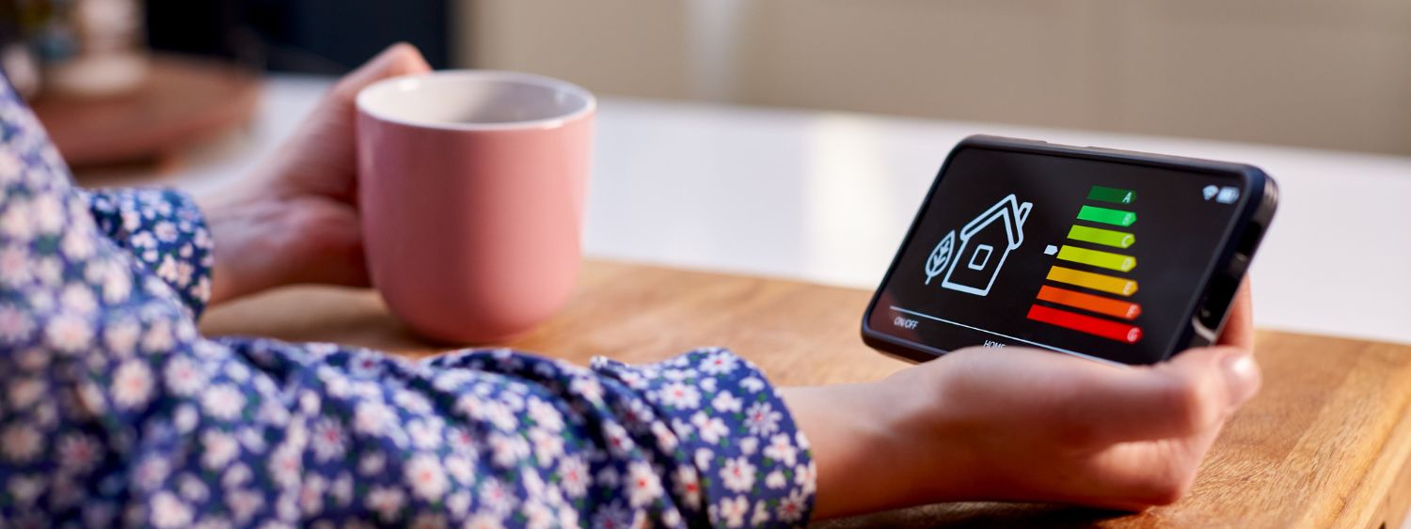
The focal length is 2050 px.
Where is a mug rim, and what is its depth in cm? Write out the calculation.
Position in the image: (482, 75)
Opposite edges: (357, 98), (597, 101)
Span in pixels = √((597 − 357)² + (101 − 98)²) = 240 px
Actual span ≈ 9.1 cm
Distance from the camera = focal length × actual span ÷ span in pixels = 2050 × 9.1 ÷ 240 = 77.7 cm
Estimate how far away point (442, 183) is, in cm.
74.7
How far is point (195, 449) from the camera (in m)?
0.56
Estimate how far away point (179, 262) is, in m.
0.79
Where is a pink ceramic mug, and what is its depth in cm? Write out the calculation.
Position in the image: (473, 197)
Opposite edges: (467, 342), (476, 70)
Span in pixels = √((476 − 467)² + (342 − 70)²) = 272 px
Actual span ≈ 10.1 cm
Distance from the camera = focal length × actual span ÷ span in pixels = 2050 × 10.1 ÷ 272 = 76.1 cm
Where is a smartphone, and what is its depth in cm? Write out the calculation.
Position in the image: (1071, 251)
Opposite edges: (882, 280), (1269, 223)
Span in pixels = √((1269 − 882)² + (280 − 223)²) = 391 px
Actual span ≈ 12.5 cm
Distance from the camera = focal length × actual span ÷ span in pixels = 2050 × 12.5 ÷ 391 = 65.5 cm
